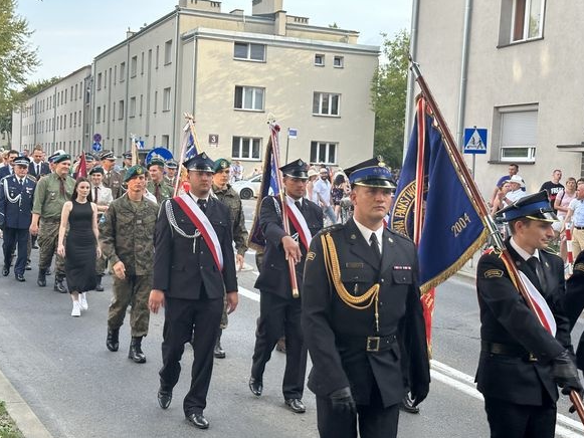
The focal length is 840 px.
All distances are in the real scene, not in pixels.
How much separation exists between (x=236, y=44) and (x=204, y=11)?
12.0ft

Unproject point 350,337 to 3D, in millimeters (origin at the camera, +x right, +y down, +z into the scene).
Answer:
(301, 610, 4340)

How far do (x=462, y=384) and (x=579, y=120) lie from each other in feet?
46.2

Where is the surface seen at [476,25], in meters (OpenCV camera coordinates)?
(5.31, -5.56, 24.03)

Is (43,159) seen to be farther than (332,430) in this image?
Yes

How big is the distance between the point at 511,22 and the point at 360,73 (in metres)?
28.3

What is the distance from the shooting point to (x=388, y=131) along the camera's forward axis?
192 ft

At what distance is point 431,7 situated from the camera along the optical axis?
25.9 metres

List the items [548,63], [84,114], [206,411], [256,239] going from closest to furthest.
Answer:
1. [206,411]
2. [256,239]
3. [548,63]
4. [84,114]

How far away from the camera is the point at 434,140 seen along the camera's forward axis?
6364 millimetres

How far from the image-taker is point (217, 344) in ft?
29.2

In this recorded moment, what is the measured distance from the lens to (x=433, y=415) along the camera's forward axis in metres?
6.91

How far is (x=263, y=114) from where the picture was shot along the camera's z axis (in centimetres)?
4843

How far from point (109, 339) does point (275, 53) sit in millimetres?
41166

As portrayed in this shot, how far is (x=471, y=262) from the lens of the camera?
59.2 ft

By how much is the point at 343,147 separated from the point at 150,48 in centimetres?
1442

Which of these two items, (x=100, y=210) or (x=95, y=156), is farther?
(x=95, y=156)

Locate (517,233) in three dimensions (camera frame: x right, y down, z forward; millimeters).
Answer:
(1230, 80, 4583)

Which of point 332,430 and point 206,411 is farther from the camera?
point 206,411

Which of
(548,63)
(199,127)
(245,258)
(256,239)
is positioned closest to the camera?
(256,239)

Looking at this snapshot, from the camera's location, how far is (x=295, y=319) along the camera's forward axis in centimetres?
721

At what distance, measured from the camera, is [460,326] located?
10.8 metres

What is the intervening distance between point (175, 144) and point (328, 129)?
360 inches
